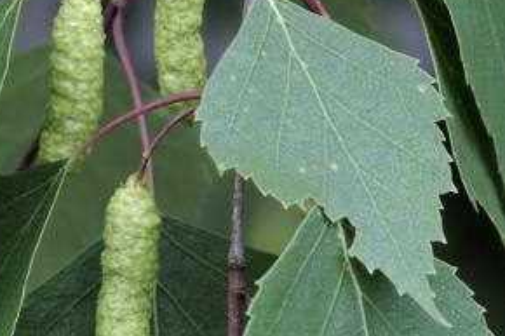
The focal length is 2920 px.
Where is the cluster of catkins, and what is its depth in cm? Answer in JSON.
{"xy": [84, 120], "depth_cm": 33.0}
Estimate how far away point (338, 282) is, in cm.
31.4
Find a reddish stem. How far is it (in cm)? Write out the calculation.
Pixel: (133, 89)
Opposite edges: (117, 9), (154, 194)
Size in pixels = √((154 − 117)² + (194 − 9)²) = 189 px
Physical size ≈ 2.2 cm
Distance from the camera = focal length × physical size ÷ size in pixels = 2920 × 2.2 ÷ 189 = 34.0 cm
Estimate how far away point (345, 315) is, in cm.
31.4
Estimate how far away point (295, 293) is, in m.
0.313
